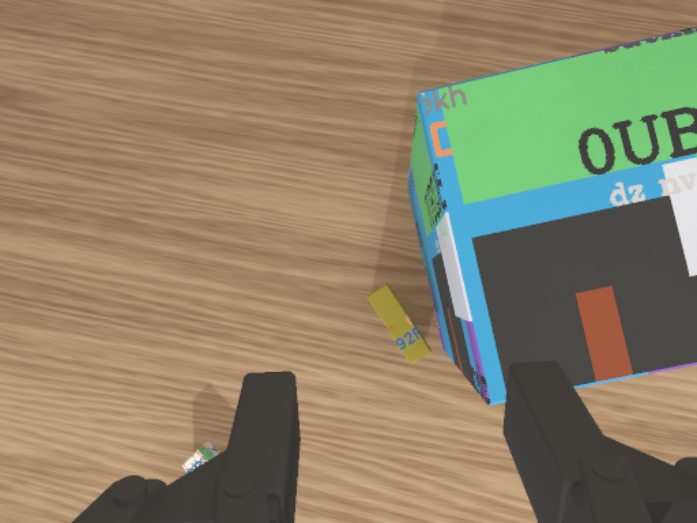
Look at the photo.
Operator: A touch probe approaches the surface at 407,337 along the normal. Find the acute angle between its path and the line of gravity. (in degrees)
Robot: 0°
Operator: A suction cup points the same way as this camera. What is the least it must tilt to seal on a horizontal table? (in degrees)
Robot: 5°
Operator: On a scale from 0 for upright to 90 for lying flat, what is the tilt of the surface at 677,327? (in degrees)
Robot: 90°
